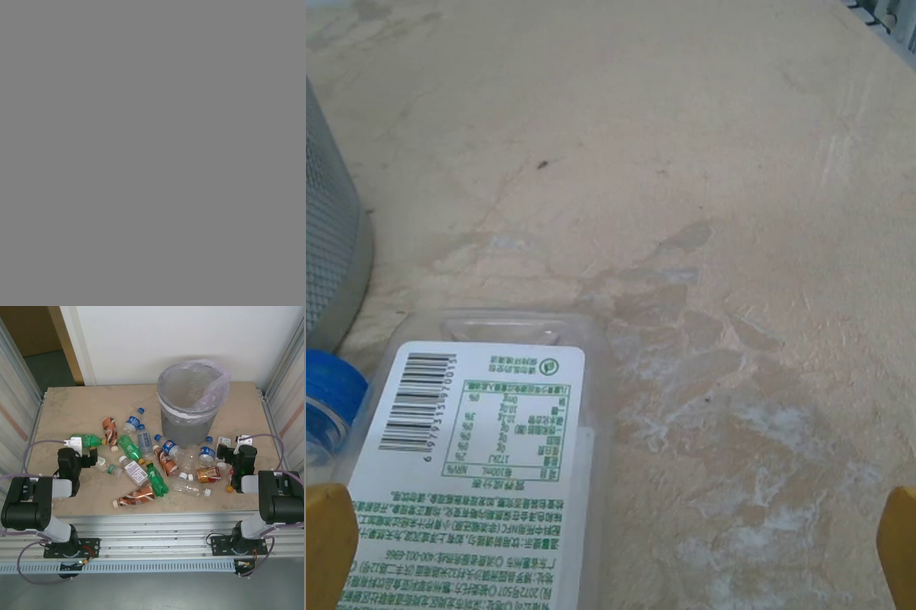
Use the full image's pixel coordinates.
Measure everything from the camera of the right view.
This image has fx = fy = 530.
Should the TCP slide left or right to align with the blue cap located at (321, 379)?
Left

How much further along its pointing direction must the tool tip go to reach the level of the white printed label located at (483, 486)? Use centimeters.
2 centimeters

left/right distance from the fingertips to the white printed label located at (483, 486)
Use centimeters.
Left 3 centimeters

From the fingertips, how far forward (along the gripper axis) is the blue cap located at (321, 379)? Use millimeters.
65 millimeters

